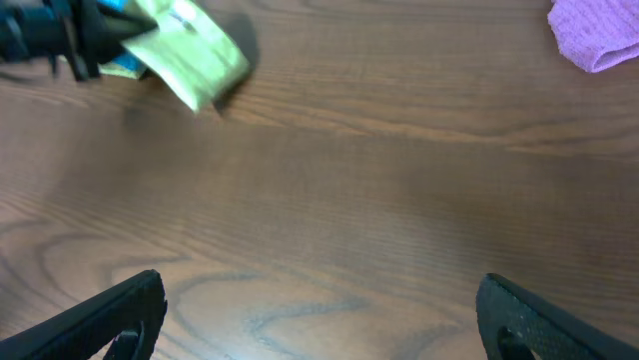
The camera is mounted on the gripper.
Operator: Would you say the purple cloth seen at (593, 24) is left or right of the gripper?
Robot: Right.
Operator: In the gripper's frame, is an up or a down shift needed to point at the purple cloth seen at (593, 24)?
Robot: Up.
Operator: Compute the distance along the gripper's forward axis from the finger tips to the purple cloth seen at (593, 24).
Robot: 31.2 cm.
